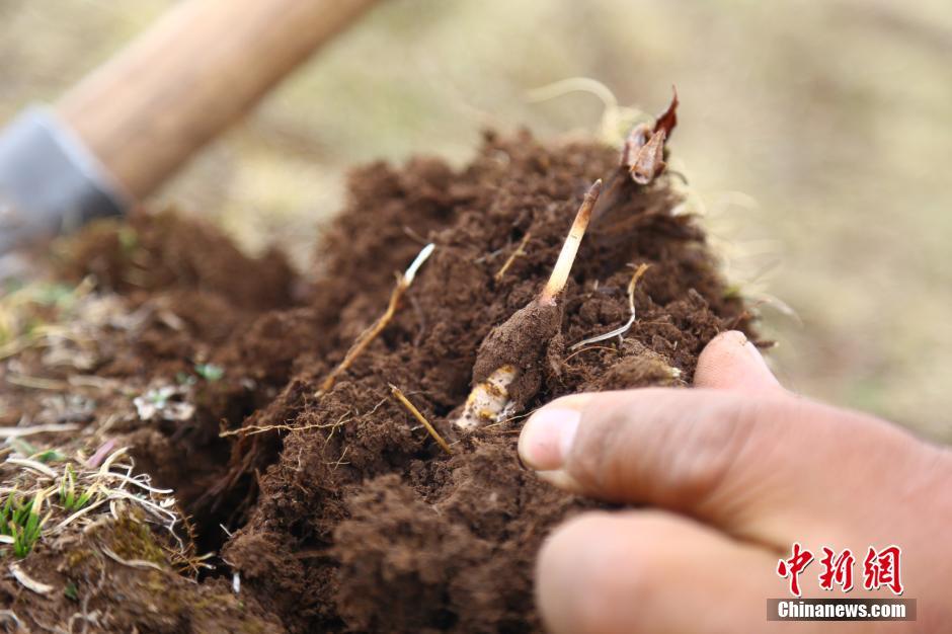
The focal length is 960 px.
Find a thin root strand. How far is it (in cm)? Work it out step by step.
Location: (379, 322)
Endpoints: (318, 397), (433, 245)
Apparent size = √((433 − 318)² + (397 − 245)²) = 191 px
Actual size ≈ 3.9 cm
Distance = focal length × actual size ÷ apparent size = 960 × 3.9 ÷ 191 = 19.6 cm
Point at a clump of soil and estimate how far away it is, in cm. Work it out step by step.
Location: (370, 451)
Endpoints: (293, 629), (617, 155)
Apparent size = √((617 − 293)² + (629 − 155)²) = 574 px
Actual size ≈ 10.5 cm
Distance = focal length × actual size ÷ apparent size = 960 × 10.5 ÷ 574 = 17.6 cm
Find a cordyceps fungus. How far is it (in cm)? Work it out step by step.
Location: (523, 339)
Endpoints: (474, 428), (600, 179)
Apparent size = √((600 − 474)² + (428 − 179)²) = 279 px
Actual size ≈ 5.0 cm
Distance = focal length × actual size ÷ apparent size = 960 × 5.0 ÷ 279 = 17.2 cm
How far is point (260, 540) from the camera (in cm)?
16.3
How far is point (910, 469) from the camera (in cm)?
14.0
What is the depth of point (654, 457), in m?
0.14
